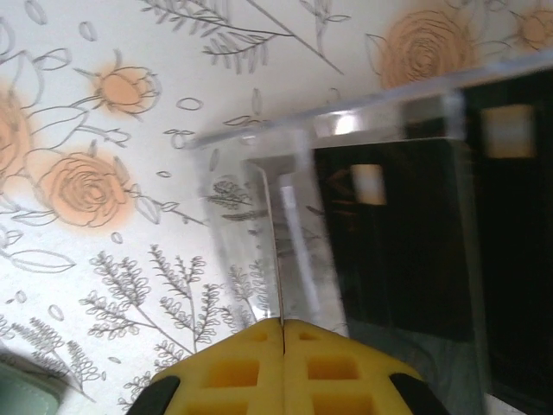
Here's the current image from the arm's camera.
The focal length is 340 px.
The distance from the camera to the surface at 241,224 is 5.3 in.
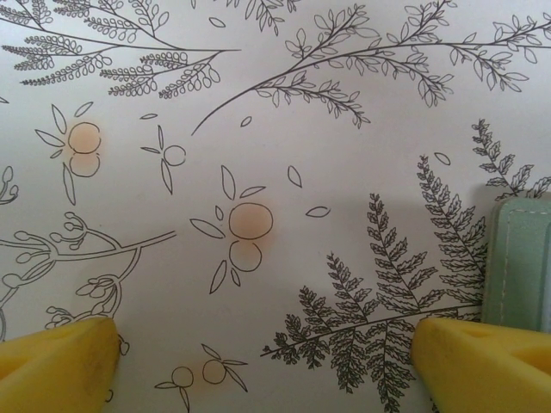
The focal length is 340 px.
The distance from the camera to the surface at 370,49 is 4.0 in.
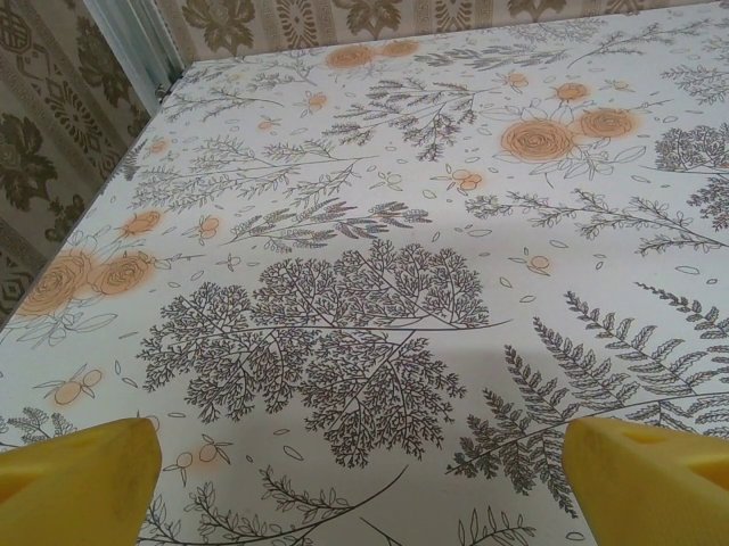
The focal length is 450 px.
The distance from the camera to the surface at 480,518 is 5.5 in.
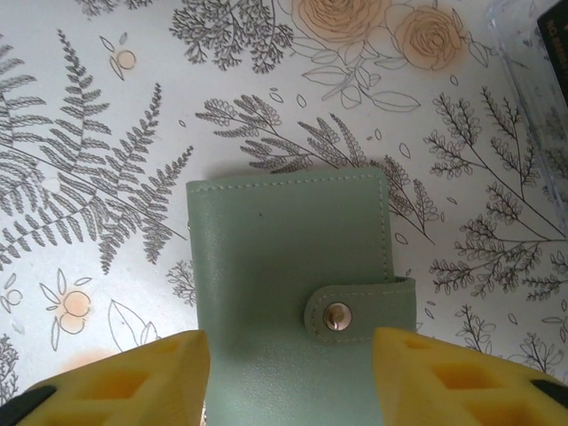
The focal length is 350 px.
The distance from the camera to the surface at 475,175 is 5.8 in.
